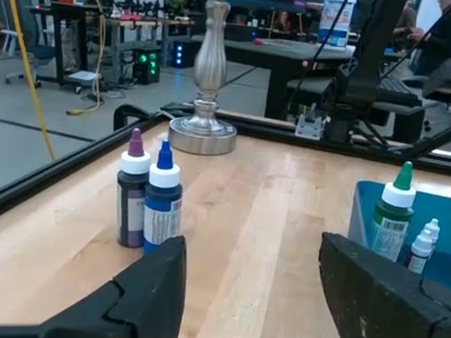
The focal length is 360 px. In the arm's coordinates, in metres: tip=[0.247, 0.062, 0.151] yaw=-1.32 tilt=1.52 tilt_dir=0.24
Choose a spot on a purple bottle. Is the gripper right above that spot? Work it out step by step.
Purple bottle: pixel (132, 176)
Going straight down, the gripper lands: below the image
Error right in the image ≈ -0.080 m
Error up in the image ≈ 0.219 m
Image right, in the arm's axes = (cos(yaw), sin(yaw)) = (cos(-1.32), sin(-1.32)) = (0.248, -0.969)
Image up, in the arm's axes = (-sin(yaw), cos(yaw)) = (0.969, 0.248)
Move = error right * image right + error up * image up = -0.080 * (0.248, -0.969) + 0.219 * (0.969, 0.248) = (0.192, 0.132) m
Target = tip + move = (0.247, 0.062) + (0.192, 0.132) = (0.439, 0.194) m
Length of the move = sqrt(0.192^2 + 0.132^2) = 0.233 m
Lined up (within 0.02 m)? 0.233 >= 0.02, so no
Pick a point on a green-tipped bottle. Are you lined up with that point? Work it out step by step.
Green-tipped bottle: pixel (394, 206)
Going straight down, the gripper lands: below the image
Error right in the image ≈ 0.160 m
Error up in the image ≈ 0.197 m
Image right, in the arm's axes = (cos(yaw), sin(yaw)) = (cos(-1.32), sin(-1.32)) = (0.248, -0.969)
Image up, in the arm's axes = (-sin(yaw), cos(yaw)) = (0.969, 0.248)
Move = error right * image right + error up * image up = 0.160 * (0.248, -0.969) + 0.197 * (0.969, 0.248) = (0.231, -0.106) m
Target = tip + move = (0.247, 0.062) + (0.231, -0.106) = (0.478, -0.044) m
Length of the move = sqrt(0.231^2 + (-0.106)^2) = 0.254 m
Lined up (within 0.02 m)? 0.254 >= 0.02, so no
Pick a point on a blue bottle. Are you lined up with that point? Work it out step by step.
Blue bottle: pixel (162, 193)
Going straight down, the gripper lands: below the image
Error right in the image ≈ -0.050 m
Error up in the image ≈ 0.197 m
Image right, in the arm's axes = (cos(yaw), sin(yaw)) = (cos(-1.32), sin(-1.32)) = (0.248, -0.969)
Image up, in the arm's axes = (-sin(yaw), cos(yaw)) = (0.969, 0.248)
Move = error right * image right + error up * image up = -0.050 * (0.248, -0.969) + 0.197 * (0.969, 0.248) = (0.178, 0.097) m
Target = tip + move = (0.247, 0.062) + (0.178, 0.097) = (0.425, 0.159) m
Length of the move = sqrt(0.178^2 + 0.097^2) = 0.203 m
Lined up (within 0.02 m)? 0.203 >= 0.02, so no
